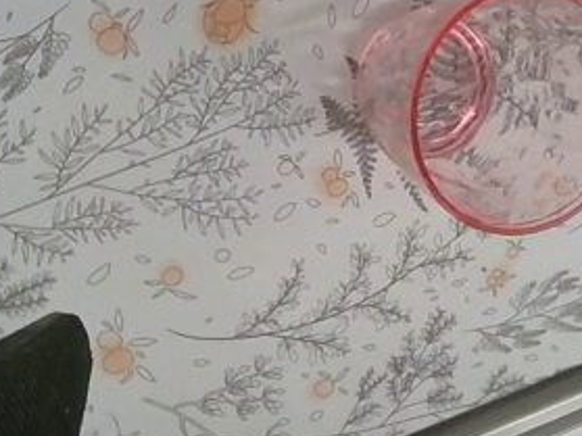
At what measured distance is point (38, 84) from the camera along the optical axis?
312 mm

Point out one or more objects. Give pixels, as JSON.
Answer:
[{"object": "glass", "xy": [516, 105]}]

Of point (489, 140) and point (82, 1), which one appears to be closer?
point (82, 1)

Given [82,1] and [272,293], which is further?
[272,293]

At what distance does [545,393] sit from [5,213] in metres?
0.271

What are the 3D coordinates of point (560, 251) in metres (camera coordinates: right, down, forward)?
(0.130, 0.016, 0.388)

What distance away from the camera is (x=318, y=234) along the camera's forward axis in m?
0.355

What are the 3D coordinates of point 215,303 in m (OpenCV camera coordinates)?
(-0.032, 0.037, 0.351)

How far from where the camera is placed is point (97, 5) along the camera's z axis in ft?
1.017

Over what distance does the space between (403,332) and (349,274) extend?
1.63 inches

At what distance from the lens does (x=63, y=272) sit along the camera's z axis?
332mm

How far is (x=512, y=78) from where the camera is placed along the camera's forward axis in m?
0.358

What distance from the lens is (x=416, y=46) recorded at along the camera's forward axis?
0.958ft

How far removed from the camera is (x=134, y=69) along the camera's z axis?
31.9 centimetres

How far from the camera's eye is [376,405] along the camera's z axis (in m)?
0.384

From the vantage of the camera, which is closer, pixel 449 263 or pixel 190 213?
pixel 190 213
